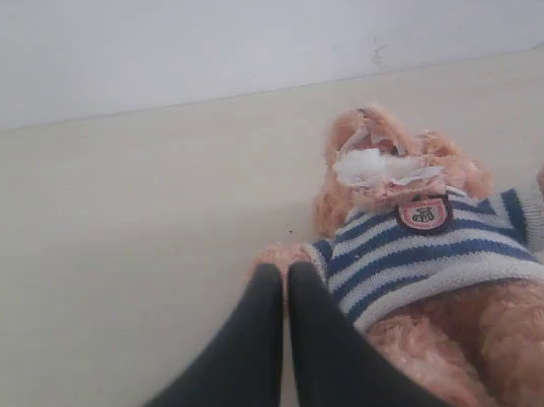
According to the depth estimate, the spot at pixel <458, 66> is 653 mm from the camera.
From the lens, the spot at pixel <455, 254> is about 263 mm away.
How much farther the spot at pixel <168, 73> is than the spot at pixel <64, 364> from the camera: 282 mm.
